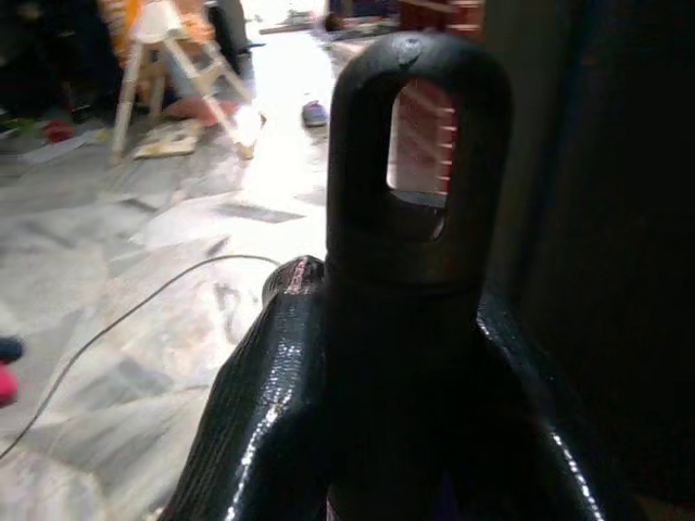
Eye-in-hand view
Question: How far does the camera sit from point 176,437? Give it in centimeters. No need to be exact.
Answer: 93 centimeters

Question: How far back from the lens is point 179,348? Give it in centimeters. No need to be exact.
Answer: 114 centimeters

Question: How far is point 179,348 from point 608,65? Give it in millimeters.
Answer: 1074 millimeters

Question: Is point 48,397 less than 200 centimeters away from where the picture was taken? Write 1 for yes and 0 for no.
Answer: 1

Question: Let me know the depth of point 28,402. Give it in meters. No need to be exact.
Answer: 1.03 meters

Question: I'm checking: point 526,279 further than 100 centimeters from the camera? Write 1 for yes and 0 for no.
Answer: 0

